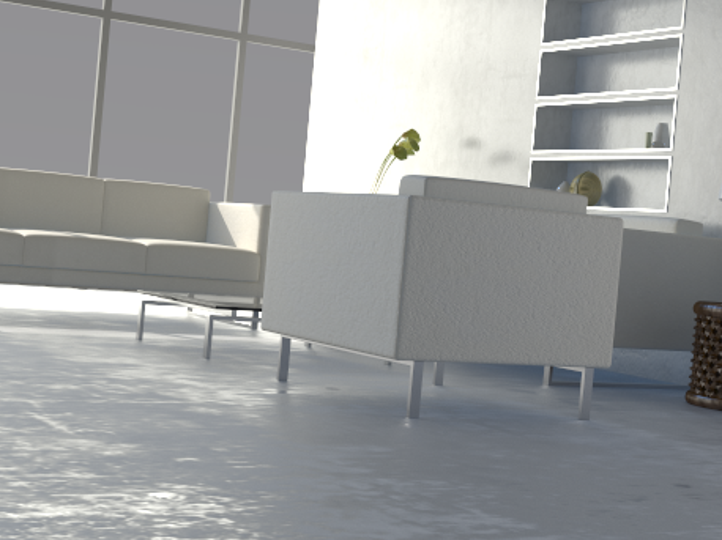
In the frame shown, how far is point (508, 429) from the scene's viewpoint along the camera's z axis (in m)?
3.70

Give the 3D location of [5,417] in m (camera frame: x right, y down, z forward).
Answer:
(-0.79, 0.33, 3.10)

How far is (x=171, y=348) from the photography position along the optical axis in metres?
5.18

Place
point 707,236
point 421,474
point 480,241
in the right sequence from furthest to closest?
point 707,236 → point 480,241 → point 421,474

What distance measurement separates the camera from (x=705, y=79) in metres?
5.59

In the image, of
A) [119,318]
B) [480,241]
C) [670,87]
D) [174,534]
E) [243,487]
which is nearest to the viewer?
[174,534]

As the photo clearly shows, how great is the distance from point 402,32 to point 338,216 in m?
3.76

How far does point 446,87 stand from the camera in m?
7.17

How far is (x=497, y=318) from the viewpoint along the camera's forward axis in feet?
12.6

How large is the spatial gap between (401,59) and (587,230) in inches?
147

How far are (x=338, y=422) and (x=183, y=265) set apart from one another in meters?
2.99

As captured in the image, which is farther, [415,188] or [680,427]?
[680,427]

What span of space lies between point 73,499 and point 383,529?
1.67 feet

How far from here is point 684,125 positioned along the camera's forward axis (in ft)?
18.6

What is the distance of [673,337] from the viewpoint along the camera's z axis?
5263 millimetres

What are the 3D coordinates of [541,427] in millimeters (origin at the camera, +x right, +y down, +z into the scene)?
(489, 427, 3799)

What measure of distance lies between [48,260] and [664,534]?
412cm

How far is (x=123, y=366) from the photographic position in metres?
4.42

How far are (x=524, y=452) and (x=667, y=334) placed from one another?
6.93 feet

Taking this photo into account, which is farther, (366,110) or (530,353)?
(366,110)

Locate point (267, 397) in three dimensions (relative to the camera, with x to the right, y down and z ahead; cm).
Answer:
(-26, 36, 392)

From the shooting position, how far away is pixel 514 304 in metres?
3.88

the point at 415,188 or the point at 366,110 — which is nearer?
the point at 415,188
